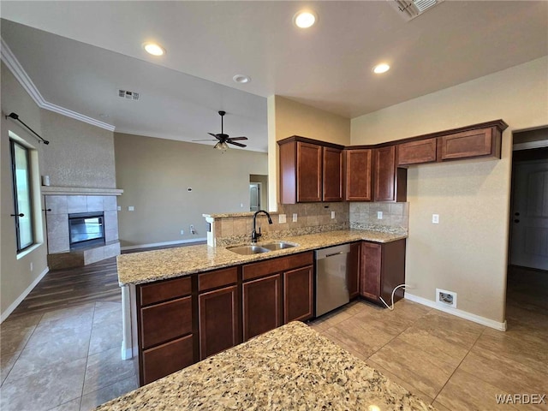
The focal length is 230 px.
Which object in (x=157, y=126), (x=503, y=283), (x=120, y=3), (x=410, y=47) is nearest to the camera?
(x=120, y=3)

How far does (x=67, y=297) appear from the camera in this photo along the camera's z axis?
10.5ft

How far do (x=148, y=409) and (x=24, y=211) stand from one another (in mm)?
4810

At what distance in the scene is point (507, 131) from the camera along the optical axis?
2.34 meters

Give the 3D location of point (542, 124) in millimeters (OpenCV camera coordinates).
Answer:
(2563, -773, 2166)

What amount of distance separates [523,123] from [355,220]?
85.6 inches

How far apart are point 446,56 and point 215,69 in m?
2.23

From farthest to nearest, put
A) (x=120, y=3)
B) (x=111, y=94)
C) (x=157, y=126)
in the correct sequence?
(x=157, y=126), (x=111, y=94), (x=120, y=3)

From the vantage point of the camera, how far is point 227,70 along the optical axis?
7.66 ft

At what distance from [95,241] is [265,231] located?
4.63 meters

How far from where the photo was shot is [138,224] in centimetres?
604

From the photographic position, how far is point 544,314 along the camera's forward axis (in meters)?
2.64

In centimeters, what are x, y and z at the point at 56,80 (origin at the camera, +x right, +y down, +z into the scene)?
(-313, -179, 326)

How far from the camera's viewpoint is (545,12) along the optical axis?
1.64 metres

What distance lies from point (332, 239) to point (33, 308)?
3.90 m

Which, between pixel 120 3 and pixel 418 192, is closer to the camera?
pixel 120 3

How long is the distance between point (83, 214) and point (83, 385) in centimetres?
427

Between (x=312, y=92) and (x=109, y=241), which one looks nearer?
(x=312, y=92)

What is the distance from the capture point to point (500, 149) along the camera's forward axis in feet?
7.76

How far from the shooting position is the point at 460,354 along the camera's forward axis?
6.79 ft

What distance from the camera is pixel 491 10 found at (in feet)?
5.31

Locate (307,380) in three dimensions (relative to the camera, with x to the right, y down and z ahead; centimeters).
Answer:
(10, 51, 66)

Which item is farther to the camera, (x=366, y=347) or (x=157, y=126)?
(x=157, y=126)
